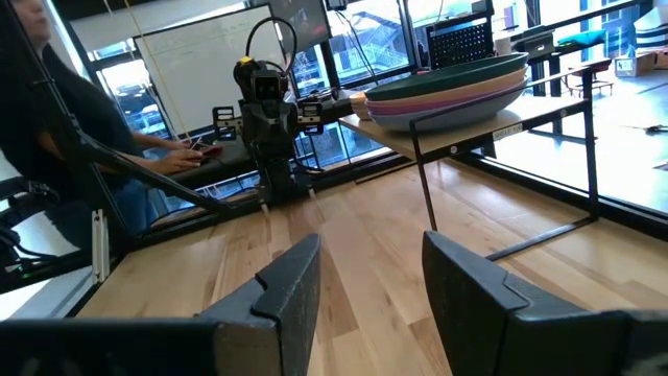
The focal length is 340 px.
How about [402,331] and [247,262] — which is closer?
[402,331]

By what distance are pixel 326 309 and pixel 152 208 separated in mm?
629

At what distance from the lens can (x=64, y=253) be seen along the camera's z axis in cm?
76.1

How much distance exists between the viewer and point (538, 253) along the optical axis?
378 mm

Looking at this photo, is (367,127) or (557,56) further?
(557,56)

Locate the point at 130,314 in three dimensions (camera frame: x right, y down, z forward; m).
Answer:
(-0.300, 0.181, 0.481)

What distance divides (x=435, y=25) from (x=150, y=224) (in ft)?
5.625

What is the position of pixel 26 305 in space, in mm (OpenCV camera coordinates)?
(-562, 209, 601)

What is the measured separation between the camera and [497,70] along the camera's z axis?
1.077ft

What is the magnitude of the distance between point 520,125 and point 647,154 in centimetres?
213.0

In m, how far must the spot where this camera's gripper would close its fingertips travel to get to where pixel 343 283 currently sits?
0.327

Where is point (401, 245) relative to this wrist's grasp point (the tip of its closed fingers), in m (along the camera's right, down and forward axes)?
(0.074, 0.060, 0.357)

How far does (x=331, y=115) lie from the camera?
2.320ft

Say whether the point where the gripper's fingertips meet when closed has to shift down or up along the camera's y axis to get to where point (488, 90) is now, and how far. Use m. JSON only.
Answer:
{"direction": "up", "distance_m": 0.116}

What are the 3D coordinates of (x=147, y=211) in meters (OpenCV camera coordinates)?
(-0.459, 0.053, 0.803)

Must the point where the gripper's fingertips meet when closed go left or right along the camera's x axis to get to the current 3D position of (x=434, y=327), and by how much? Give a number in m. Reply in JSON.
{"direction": "right", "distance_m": 0.079}

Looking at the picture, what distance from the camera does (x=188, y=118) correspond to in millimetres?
1545

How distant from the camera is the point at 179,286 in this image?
0.523 m

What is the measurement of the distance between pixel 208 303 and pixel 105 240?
36.2cm

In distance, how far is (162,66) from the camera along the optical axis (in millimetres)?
1486

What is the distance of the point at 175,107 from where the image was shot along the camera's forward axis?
1530 millimetres

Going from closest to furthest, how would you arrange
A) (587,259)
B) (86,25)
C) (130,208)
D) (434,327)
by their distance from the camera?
(434,327)
(587,259)
(130,208)
(86,25)

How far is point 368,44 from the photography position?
7.130 ft

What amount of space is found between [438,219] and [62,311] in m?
0.623

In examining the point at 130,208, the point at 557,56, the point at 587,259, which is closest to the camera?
the point at 587,259

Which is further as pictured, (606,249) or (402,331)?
(606,249)

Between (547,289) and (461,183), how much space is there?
30.2 cm
